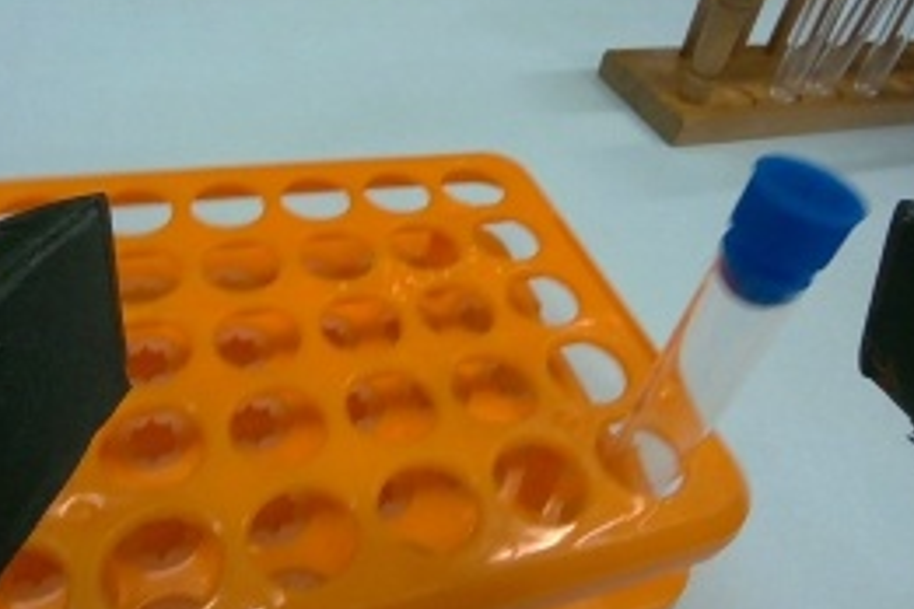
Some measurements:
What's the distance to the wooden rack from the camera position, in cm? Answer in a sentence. That's 34.7 cm.
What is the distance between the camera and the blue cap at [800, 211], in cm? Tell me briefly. 10.7 cm or so.
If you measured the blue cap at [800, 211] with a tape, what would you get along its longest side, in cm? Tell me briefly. Approximately 2.3 cm.
